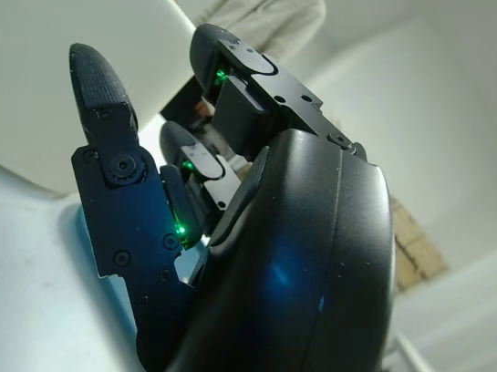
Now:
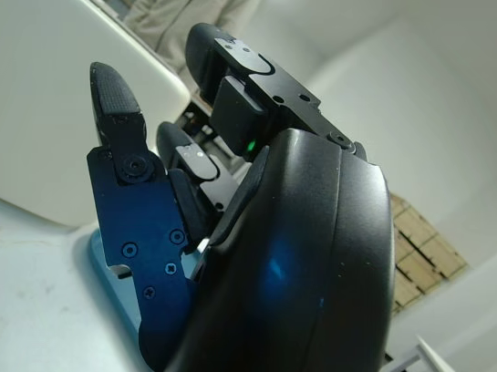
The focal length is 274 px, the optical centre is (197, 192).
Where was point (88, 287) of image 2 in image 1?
[75, 262]
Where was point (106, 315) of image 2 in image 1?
[92, 294]
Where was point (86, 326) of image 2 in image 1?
[69, 305]
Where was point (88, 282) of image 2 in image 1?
[74, 256]
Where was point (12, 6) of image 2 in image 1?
out of view
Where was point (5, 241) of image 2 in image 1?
out of view
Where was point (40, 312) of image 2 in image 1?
[17, 286]
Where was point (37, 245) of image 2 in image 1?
[19, 211]
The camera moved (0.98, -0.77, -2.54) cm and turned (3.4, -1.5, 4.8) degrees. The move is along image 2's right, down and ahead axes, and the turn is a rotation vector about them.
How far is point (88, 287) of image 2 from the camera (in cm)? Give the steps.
Same point in image 1: (75, 262)
Lens distortion: small
Corrected for the turn = (75, 262) rotated by (-3.4, 1.5, -4.8) degrees = (88, 289)
Disparity in y = 289 - 287 = 2 px, too small to triangulate
Estimated depth ≈ 23.1 cm
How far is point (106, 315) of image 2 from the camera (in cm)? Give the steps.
Same point in image 1: (92, 294)
Lens distortion: small
Corrected for the turn = (92, 294) rotated by (-3.4, 1.5, -4.8) degrees = (107, 320)
Disparity in y = 320 - 315 = 5 px, too small to triangulate
Estimated depth ≈ 22.3 cm
